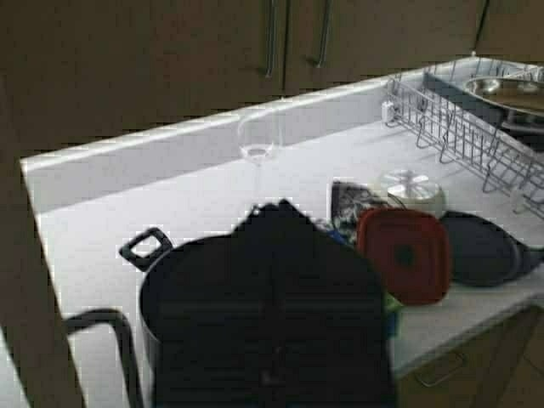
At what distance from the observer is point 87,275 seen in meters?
0.81

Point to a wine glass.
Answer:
[257,144]

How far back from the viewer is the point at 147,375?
687 millimetres

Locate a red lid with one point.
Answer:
(404, 256)

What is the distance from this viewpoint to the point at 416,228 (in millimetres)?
887

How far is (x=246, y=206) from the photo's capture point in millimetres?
963

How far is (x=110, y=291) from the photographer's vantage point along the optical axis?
2.583ft

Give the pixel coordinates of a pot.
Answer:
[171, 290]

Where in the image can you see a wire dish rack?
[463,119]

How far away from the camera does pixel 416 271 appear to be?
85.8 centimetres
